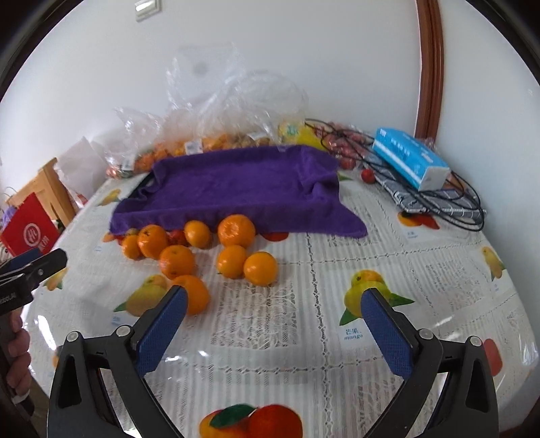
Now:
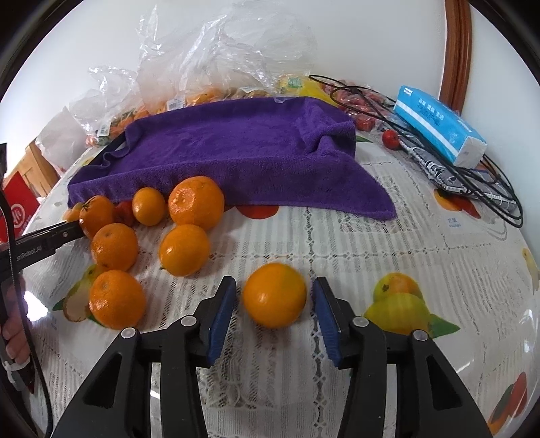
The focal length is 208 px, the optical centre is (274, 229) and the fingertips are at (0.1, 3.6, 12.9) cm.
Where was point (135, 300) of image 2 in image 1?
[204, 293]
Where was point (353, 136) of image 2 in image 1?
[337, 181]
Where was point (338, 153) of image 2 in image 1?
[326, 197]
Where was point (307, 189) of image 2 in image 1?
[306, 221]
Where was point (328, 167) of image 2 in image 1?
[319, 206]
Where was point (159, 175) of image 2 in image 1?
[204, 212]
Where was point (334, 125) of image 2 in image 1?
[323, 175]
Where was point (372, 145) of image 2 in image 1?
[352, 182]
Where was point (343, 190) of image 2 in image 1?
[330, 220]
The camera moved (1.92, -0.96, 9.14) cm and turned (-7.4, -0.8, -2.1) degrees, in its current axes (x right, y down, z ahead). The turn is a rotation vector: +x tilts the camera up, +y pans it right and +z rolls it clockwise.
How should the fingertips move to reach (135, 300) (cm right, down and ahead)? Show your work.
Same point in image 1: (204, 293)
Lens distortion: too large to triangulate
Depth ~ 10.0 cm
Right of the camera ~ -8.4 cm
Down from the camera ~ 4.3 cm
Offset = (right, down, depth) - fingertips = (-8.4, 4.3, 10.0) - (0.1, 3.6, 12.9) = (-8.5, 0.7, -2.9) cm
Would the fingertips close on that exact spot? no
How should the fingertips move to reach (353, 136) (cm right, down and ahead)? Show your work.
Same point in image 1: (337, 181)
Lens distortion: too large to triangulate
Depth ~ 17.5 cm
Right of the camera ~ 7.6 cm
Down from the camera ~ -8.9 cm
Offset = (right, down, depth) - fingertips = (7.6, -8.9, 17.5) - (0.1, 3.6, 12.9) = (7.5, -12.5, 4.6) cm
Would the fingertips close on that exact spot? no
